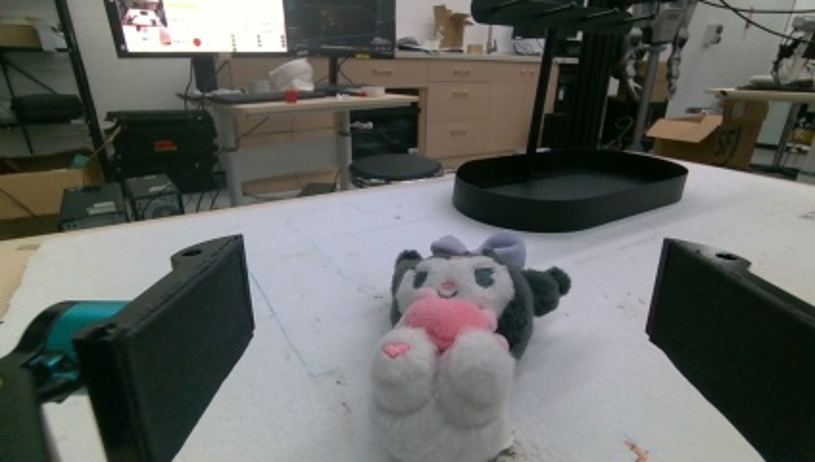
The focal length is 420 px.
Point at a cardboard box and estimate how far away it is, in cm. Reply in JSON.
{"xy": [702, 139], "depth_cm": 195.3}
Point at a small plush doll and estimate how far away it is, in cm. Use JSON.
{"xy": [429, 409], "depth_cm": 12.6}
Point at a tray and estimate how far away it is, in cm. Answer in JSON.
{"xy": [562, 189], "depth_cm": 47.5}
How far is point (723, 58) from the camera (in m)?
3.522
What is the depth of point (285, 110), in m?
1.365
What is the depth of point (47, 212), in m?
1.861
